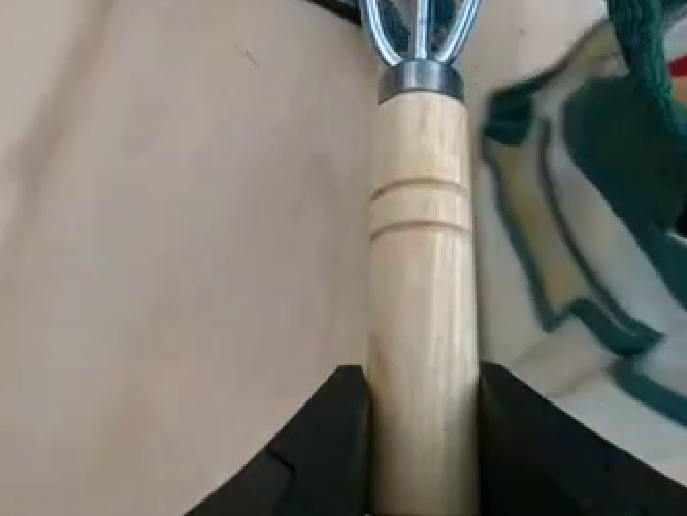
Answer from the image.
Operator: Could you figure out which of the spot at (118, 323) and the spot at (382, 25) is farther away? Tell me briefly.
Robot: the spot at (118, 323)
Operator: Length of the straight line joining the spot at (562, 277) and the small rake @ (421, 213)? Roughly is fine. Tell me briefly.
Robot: It's about 0.11 metres.
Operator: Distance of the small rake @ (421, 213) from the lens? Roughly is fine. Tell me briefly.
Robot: Approximately 0.10 metres.
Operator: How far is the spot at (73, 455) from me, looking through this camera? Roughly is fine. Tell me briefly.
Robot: 0.22 metres from the camera.
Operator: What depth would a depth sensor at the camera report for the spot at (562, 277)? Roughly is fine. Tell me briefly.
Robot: Somewhere near 0.20 metres.
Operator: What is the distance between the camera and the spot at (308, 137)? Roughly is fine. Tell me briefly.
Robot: About 0.29 metres from the camera.
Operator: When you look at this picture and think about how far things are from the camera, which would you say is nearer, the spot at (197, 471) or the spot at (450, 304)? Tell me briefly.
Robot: The spot at (450, 304), it seems.
